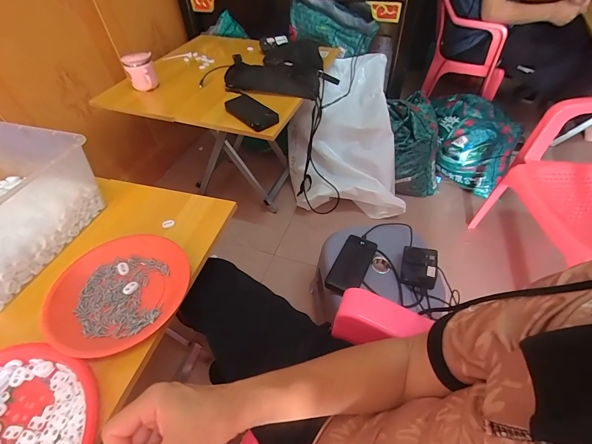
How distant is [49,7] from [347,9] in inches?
34.65

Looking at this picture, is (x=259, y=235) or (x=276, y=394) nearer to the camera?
(x=276, y=394)

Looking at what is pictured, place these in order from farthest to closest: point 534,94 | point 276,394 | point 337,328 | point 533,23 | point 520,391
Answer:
point 534,94, point 533,23, point 337,328, point 276,394, point 520,391

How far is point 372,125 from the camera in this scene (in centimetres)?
101.9

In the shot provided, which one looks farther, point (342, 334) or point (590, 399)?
point (342, 334)

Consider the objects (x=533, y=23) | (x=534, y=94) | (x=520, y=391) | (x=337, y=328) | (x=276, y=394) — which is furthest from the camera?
(x=534, y=94)

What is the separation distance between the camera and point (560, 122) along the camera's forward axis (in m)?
0.755

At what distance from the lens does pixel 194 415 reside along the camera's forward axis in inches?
10.48

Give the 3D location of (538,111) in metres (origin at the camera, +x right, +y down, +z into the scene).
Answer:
(1.206, -0.549, 1.507)

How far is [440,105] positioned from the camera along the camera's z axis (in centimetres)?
112.1

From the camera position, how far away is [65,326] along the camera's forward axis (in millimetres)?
407

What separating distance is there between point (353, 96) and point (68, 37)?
856 millimetres

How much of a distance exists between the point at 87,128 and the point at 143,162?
0.978 feet

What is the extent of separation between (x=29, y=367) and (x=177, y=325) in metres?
0.418

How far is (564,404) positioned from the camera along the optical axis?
0.312 m

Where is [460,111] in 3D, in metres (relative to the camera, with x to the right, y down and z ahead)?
(0.588, -0.394, 1.085)

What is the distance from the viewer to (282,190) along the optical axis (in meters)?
1.232

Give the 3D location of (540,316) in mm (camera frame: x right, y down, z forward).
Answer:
(187, 72, 233)

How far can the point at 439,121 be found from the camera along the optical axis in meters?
1.101

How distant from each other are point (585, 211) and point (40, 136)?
122.3 cm

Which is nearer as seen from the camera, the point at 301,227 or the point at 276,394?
the point at 276,394

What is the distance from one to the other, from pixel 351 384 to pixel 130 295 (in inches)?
13.28

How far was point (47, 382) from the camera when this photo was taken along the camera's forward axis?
0.379m
